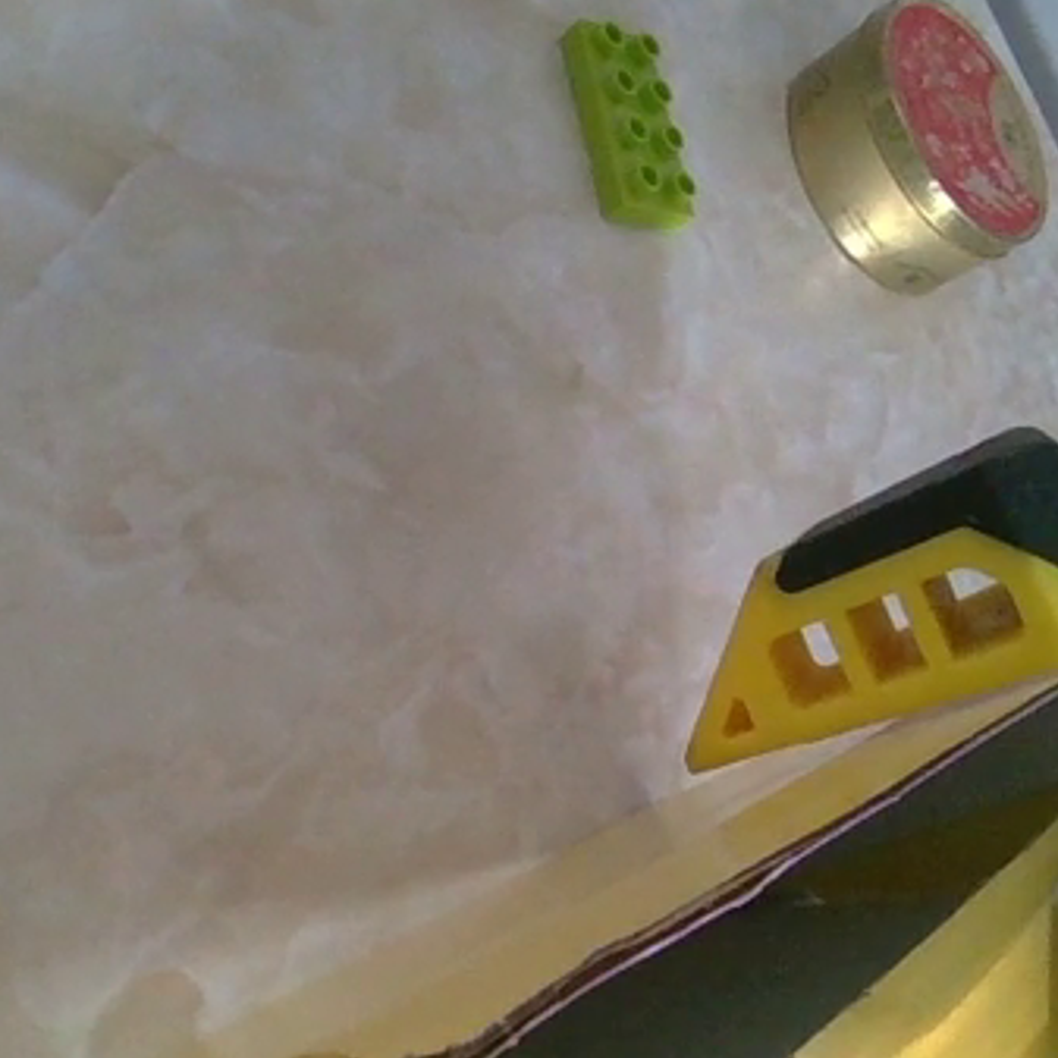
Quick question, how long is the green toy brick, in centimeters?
around 6.7 cm
